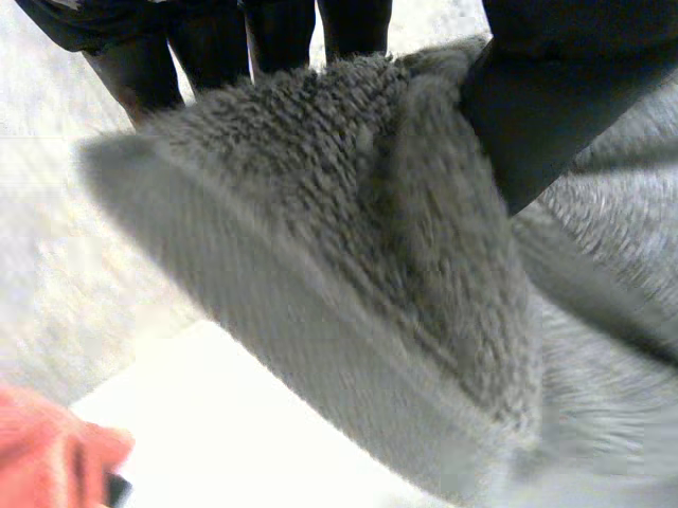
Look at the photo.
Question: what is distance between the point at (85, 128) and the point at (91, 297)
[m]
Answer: 0.215

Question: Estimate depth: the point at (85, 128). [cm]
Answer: 51.6

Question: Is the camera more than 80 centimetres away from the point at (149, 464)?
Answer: No

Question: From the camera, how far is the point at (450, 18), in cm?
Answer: 84.5

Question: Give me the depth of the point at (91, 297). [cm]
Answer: 53.5

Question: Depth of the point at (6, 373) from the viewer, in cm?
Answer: 49.3

